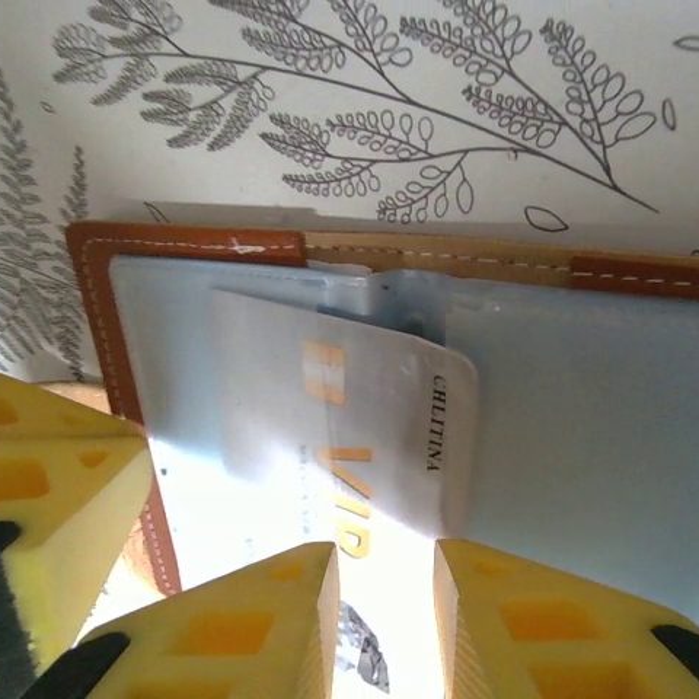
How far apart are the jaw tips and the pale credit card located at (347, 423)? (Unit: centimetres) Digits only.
2.5

